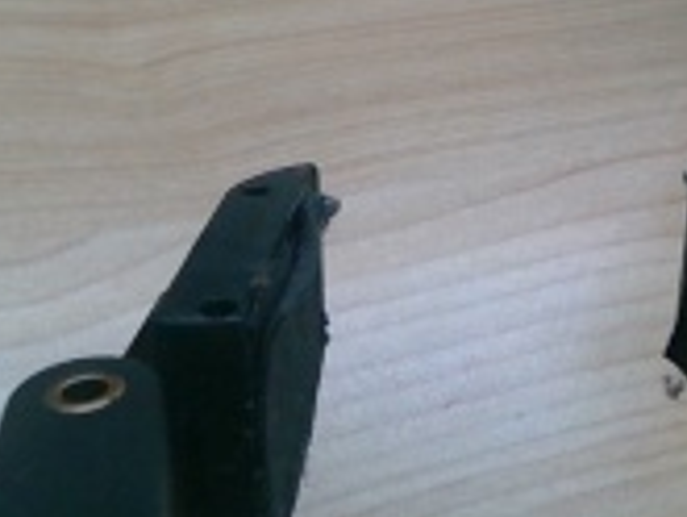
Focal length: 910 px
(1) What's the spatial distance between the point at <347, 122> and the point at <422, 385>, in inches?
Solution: ~2.8 inches
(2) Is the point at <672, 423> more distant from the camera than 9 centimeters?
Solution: yes
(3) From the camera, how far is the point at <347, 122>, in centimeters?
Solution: ~22.3 centimeters
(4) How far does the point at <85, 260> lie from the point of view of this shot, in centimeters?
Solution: ~19.4 centimeters
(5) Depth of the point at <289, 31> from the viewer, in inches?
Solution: ~9.3 inches
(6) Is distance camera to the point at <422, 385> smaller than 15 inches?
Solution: yes
